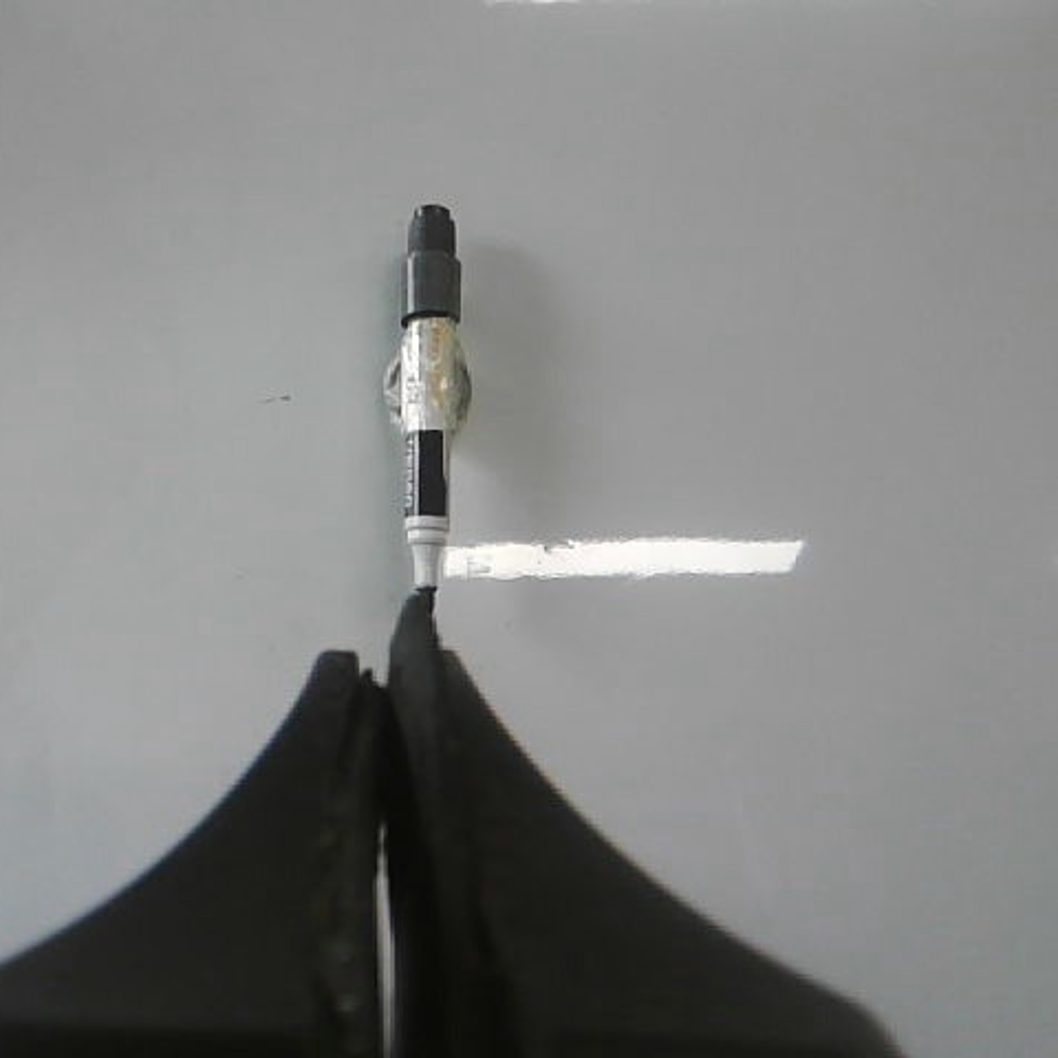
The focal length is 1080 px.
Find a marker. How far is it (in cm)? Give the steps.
Pixel: (426, 380)
Endpoints: (427, 206), (427, 591)
Size in the image = 591 - 206 = 385 px
Physical size ~ 12.9 cm
Distance = focal length * physical size / size in the image = 1080 * 12.9 / 385 = 36.2 cm
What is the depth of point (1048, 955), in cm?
34.3
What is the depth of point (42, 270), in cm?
38.3
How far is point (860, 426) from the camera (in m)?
0.367
